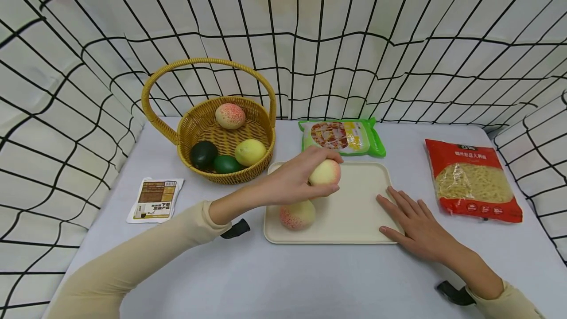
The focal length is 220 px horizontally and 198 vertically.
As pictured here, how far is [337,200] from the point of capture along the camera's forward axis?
49.5cm

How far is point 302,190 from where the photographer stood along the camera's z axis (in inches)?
13.06

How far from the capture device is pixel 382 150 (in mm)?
566

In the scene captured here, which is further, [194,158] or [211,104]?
[211,104]

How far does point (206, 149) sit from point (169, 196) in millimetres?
146

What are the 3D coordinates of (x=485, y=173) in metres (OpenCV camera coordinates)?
(0.459, 0.037, 0.516)

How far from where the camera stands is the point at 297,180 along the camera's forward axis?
334 millimetres

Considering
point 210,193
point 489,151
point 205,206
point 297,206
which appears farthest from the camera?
point 489,151

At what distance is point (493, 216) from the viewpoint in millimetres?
475

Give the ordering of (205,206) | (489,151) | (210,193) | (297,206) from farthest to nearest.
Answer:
(489,151) → (210,193) → (297,206) → (205,206)

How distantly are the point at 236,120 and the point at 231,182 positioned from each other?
0.183 m

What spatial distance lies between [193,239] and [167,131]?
29.2cm

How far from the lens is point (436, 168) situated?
0.543 m

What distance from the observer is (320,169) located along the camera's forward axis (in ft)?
1.156

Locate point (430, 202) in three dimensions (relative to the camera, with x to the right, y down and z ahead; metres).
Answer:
(0.328, 0.115, 0.516)

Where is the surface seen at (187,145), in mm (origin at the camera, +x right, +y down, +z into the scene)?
(-264, -39, 537)

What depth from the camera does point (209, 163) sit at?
496 millimetres

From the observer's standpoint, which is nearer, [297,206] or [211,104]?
[297,206]

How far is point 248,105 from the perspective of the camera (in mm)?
593

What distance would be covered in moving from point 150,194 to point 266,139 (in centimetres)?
31.1

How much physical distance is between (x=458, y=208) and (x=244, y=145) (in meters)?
0.501

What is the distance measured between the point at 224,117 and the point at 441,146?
1.854ft

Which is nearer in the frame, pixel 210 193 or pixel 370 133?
pixel 210 193
